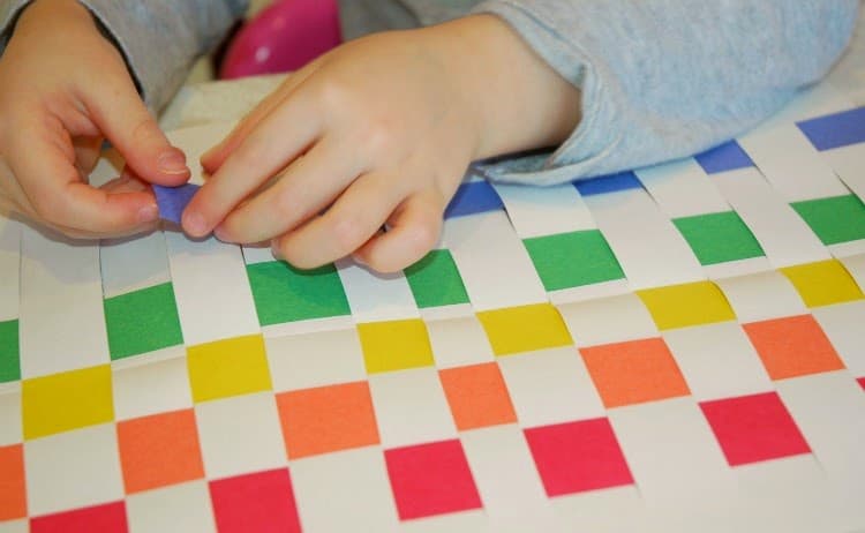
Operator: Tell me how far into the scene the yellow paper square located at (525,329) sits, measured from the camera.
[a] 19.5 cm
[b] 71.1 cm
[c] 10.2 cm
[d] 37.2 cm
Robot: [d]
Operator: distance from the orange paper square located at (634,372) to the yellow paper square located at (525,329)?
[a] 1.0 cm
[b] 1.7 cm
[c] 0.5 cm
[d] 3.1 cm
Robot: [d]
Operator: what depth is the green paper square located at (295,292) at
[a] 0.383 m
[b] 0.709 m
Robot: [a]
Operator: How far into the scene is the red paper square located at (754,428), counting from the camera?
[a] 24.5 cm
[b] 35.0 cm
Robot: [b]
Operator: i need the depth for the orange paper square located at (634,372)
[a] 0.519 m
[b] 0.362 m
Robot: [b]
